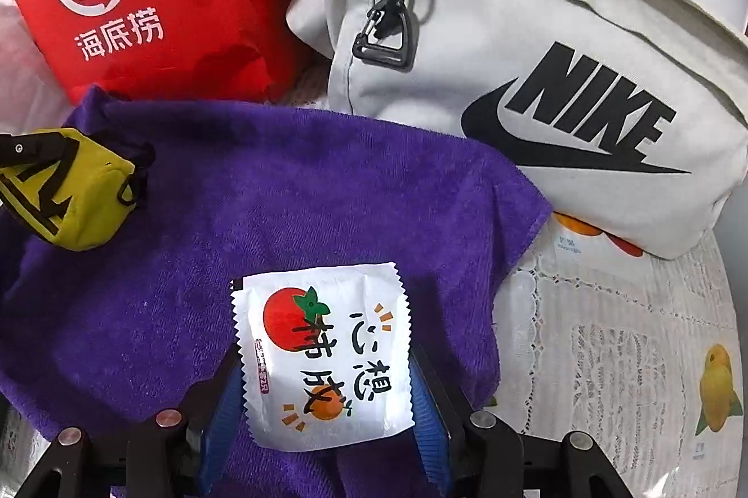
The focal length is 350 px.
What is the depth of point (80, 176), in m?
0.165
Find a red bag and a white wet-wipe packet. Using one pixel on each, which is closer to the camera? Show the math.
Red bag: pixel (195, 29), depth ≈ 17.8 cm
White wet-wipe packet: pixel (323, 336), depth ≈ 11.0 cm
Compare the depths: 11.0 < 17.8
Closer: white wet-wipe packet
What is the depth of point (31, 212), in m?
0.146
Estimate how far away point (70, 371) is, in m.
0.147
